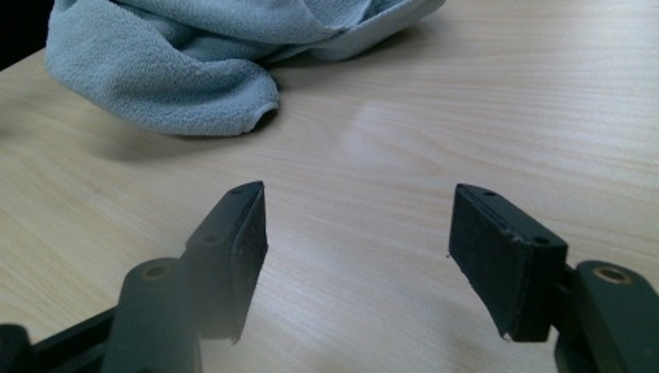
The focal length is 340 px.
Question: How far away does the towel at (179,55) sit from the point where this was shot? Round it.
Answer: about 22 centimetres

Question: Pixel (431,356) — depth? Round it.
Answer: about 12 centimetres

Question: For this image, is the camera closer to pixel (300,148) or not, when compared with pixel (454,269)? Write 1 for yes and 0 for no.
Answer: 0

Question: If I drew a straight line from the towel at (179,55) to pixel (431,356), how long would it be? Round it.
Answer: about 23 centimetres

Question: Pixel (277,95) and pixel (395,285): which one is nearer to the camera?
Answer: pixel (395,285)

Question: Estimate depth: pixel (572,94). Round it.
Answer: about 19 centimetres

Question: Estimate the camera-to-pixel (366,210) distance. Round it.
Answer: about 17 centimetres

